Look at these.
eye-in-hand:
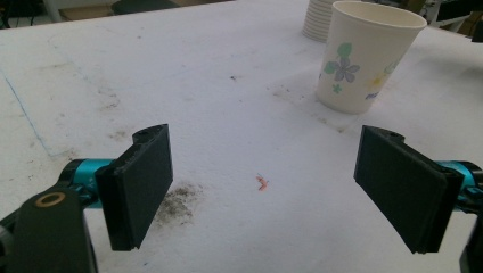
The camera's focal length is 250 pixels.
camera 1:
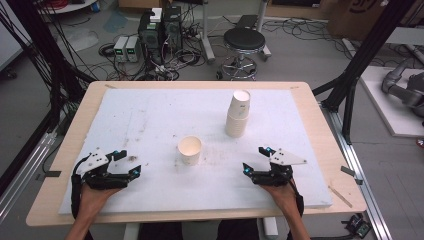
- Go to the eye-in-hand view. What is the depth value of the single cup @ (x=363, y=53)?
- ~19.0 centimetres.
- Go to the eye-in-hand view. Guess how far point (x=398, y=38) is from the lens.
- ~17.7 centimetres.
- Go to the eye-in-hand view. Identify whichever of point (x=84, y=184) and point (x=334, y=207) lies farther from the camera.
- Point (x=334, y=207).
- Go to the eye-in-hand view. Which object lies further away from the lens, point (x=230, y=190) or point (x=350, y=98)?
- Point (x=350, y=98).
